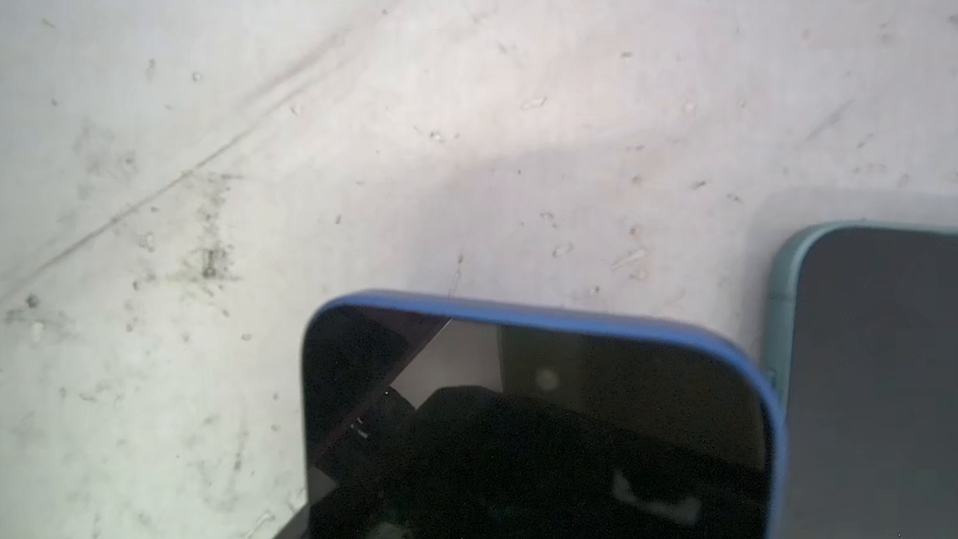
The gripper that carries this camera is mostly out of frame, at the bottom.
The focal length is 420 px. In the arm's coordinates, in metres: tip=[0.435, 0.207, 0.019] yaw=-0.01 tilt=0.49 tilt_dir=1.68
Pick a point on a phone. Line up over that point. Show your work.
Phone: at (930, 332)
Where the gripper would land: (484, 504)
Offset right in the image ≈ 0.092 m
Offset up in the image ≈ 0.038 m
Image right, in the arm's axes = (cos(yaw), sin(yaw)) = (cos(-0.01), sin(-0.01)) = (1.000, -0.010)
Image up, in the arm's axes = (-sin(yaw), cos(yaw)) = (0.010, 1.000)
Move = offset right × image right + offset up × image up = 0.092 × (1.000, -0.010) + 0.038 × (0.010, 1.000) = (0.092, 0.037) m
Goal = tip + move = (0.435, 0.207) + (0.092, 0.037) = (0.527, 0.244) m
Length of the move = √(0.092² + 0.037²) = 0.099 m
Lined up already (within 0.02 m)? 0.099 ≥ 0.02, so no
